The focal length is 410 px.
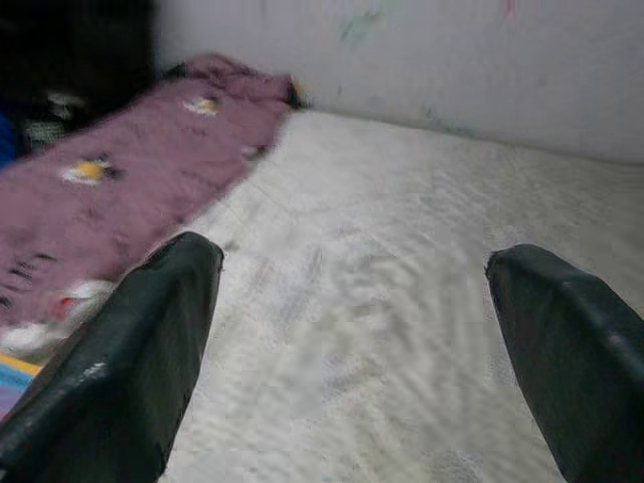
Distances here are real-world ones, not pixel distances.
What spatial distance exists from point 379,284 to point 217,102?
2.692 ft

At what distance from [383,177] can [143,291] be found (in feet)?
3.053

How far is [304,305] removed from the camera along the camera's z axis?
569 mm

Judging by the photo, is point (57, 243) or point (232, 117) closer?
point (57, 243)

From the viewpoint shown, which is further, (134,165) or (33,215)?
(134,165)

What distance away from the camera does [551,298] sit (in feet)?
0.245

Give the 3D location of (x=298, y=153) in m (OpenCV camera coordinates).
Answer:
(-0.064, -0.215, 1.038)

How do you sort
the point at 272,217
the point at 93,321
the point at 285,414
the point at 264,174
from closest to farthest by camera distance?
1. the point at 93,321
2. the point at 285,414
3. the point at 272,217
4. the point at 264,174

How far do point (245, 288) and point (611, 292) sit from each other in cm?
54.4

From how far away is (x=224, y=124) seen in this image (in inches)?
41.68

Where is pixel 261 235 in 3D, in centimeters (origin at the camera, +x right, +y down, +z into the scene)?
(-10.7, -0.4, 70.3)

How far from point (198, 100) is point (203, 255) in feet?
3.888

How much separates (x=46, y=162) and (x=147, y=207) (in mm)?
304

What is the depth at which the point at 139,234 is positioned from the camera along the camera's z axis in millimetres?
626

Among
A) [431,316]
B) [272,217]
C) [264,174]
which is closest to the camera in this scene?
[431,316]

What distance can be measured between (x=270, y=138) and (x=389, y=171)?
1.040 ft

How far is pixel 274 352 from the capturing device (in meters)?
0.493

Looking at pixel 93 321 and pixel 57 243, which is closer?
pixel 93 321

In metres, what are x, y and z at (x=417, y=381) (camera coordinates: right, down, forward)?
(0.110, 0.169, 0.480)

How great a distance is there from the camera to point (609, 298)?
0.226 feet

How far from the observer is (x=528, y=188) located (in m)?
1.016

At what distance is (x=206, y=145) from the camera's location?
95.4 cm

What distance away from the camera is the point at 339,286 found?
614mm
